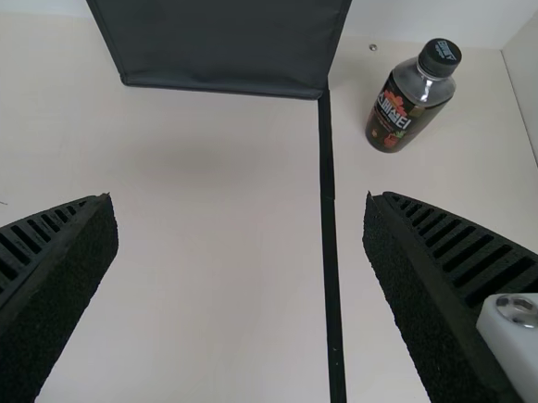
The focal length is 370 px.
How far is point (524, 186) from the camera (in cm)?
50.0
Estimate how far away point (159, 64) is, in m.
0.492
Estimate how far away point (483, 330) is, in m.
0.062
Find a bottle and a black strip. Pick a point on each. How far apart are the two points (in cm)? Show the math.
Bottle: at (419, 87), depth ≈ 39.5 cm
Black strip: at (324, 107), depth ≈ 53.3 cm
Offset in the image plane ≈ 8.2 cm
Depth offset = 53.3 − 39.5 = 13.8 cm
Distance = √(offset in the image plane² + depth offset²) = √(8.2² + 13.8²) = 16.1 cm
